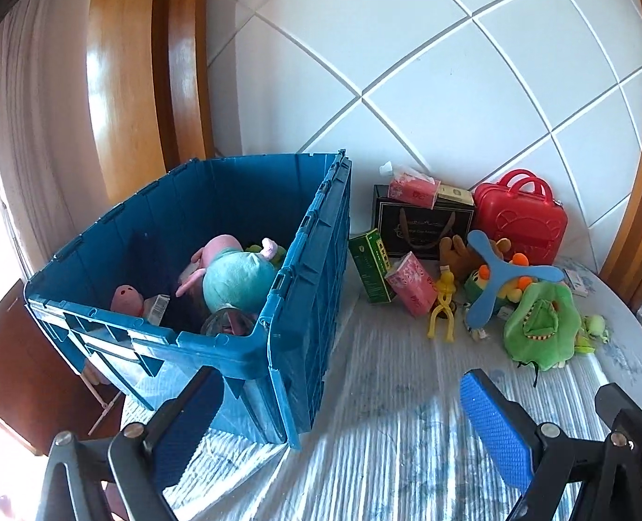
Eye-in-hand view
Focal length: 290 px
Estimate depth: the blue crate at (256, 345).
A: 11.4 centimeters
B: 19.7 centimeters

B

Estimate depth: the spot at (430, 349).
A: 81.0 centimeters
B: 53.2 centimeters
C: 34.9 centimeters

B

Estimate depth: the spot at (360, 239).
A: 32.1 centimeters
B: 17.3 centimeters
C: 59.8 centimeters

C

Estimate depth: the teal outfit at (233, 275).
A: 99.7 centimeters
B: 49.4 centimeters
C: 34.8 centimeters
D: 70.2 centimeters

C

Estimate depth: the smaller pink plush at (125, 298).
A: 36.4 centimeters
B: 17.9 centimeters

A

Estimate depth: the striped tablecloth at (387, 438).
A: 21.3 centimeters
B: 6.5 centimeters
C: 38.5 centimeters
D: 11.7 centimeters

C

